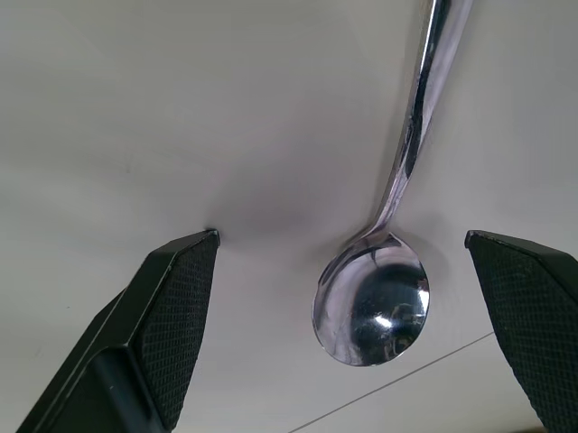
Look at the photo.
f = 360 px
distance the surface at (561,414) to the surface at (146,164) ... 10.0 cm
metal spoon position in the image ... (388,271)
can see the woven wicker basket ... N
